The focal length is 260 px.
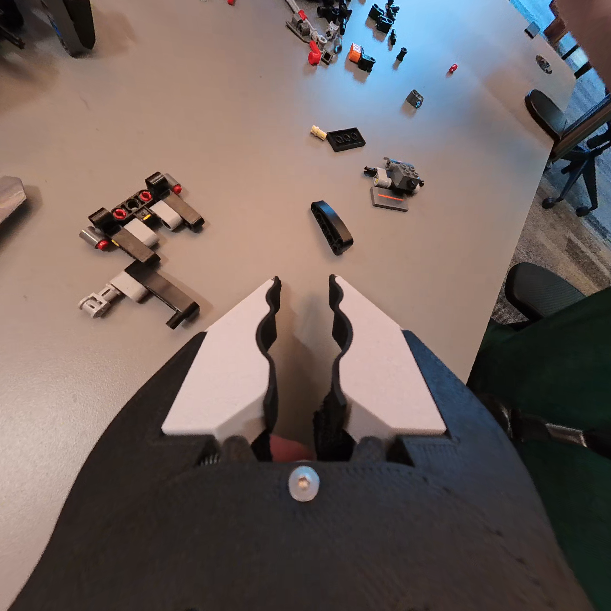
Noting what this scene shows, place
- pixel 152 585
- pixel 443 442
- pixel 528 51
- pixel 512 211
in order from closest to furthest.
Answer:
1. pixel 152 585
2. pixel 443 442
3. pixel 512 211
4. pixel 528 51

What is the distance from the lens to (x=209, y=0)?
0.197 metres

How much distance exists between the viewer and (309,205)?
17.9 centimetres

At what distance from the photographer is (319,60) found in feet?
0.729

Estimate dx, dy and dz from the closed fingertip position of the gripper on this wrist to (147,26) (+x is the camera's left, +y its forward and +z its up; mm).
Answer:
(106, 21, 172)

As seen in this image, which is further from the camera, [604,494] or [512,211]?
[512,211]

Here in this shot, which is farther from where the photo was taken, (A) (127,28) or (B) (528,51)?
(B) (528,51)

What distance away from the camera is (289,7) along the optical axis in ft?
0.744

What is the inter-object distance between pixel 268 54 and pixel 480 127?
0.236 m

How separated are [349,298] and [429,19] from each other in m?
0.413

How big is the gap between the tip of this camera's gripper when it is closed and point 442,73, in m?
0.317

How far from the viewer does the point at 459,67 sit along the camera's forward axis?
30.1 centimetres

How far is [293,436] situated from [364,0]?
1.378 ft

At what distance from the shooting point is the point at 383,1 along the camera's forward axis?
283 mm

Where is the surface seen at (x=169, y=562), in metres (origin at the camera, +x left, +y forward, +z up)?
(0.021, 0.040, -0.040)

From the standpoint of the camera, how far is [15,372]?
0.107 meters

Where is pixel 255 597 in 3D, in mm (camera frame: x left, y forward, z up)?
(7, 37, -42)

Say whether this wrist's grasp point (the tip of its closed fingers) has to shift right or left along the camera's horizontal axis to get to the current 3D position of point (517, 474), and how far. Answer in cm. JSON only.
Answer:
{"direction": "right", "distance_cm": 4.5}

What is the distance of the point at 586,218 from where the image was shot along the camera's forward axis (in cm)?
184.1

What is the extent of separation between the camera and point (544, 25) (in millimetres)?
2465

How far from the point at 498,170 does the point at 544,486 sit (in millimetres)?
285

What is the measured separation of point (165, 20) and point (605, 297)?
40.0 cm

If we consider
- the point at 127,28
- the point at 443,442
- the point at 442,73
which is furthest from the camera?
the point at 442,73

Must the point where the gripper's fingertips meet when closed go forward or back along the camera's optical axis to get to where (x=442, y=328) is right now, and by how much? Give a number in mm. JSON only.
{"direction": "forward", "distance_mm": 39}

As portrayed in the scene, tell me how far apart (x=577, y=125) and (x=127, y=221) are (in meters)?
0.580

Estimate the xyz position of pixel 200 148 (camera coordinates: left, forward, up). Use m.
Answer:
(0.066, 0.162, 0.099)
